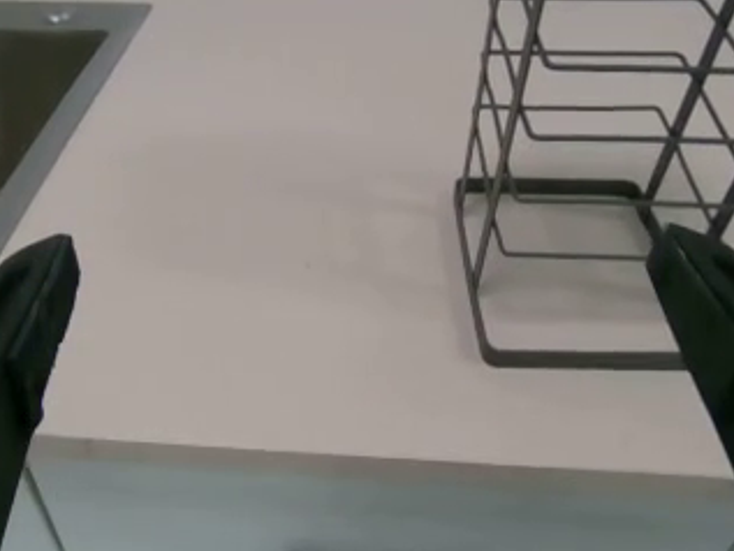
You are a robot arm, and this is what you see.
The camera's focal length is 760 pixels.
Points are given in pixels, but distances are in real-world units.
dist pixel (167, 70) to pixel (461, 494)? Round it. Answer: 42 cm.
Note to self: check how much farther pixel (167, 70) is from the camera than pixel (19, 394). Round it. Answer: 51 cm.
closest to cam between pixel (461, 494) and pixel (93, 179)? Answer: Pixel (461, 494).
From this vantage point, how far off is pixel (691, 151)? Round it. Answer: 55 cm.
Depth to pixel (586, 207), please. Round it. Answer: 49 cm.
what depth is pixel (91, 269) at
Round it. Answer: 43 cm.
